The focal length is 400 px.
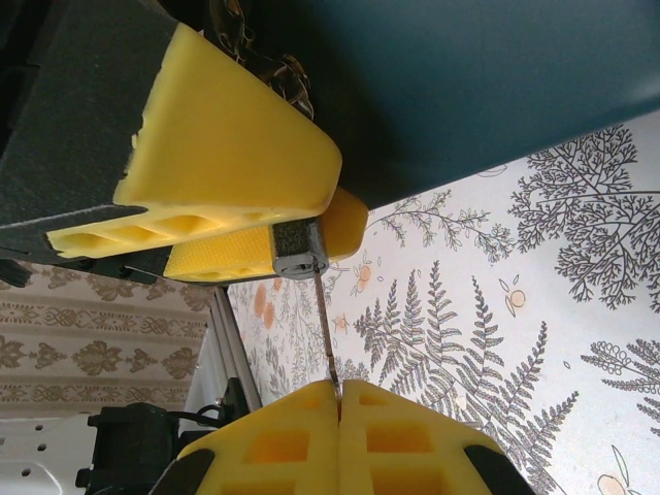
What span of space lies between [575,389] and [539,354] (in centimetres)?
1.8

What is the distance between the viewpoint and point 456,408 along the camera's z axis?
0.195 meters

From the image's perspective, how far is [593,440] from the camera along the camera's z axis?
0.140 meters

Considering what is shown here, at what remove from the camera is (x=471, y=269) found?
0.665ft

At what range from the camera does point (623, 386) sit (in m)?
0.135

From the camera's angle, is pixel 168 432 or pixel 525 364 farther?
pixel 168 432

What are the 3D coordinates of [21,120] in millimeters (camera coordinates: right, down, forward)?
(-51, -21, 65)

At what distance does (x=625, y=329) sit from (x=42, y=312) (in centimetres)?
70.9

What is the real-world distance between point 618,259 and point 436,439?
4.69 inches

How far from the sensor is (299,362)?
0.355 meters

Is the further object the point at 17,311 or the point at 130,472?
the point at 17,311

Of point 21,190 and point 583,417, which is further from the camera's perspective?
point 583,417

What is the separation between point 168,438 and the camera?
1.238 feet

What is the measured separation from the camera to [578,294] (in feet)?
0.505

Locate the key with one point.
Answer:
[327,341]

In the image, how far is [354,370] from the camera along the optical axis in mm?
279

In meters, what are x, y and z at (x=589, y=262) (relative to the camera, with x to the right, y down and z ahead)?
(0.098, 0.006, 0.152)

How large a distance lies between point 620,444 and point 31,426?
43.3 centimetres
